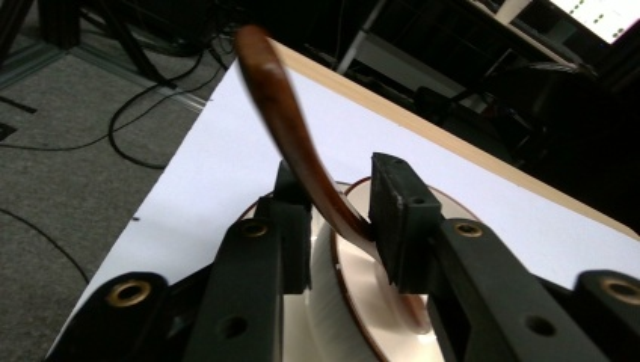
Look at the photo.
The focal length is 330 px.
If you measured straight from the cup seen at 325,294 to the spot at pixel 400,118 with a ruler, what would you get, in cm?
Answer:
About 37.7 cm, straight-line.
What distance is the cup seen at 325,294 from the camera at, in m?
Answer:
Around 0.117 m.
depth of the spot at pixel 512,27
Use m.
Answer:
Approximately 1.052 m.
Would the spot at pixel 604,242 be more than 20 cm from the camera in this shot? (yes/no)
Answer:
Yes.
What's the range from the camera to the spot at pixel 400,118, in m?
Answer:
0.454 m from the camera.
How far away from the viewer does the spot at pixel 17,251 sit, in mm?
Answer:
Approximately 685 mm.
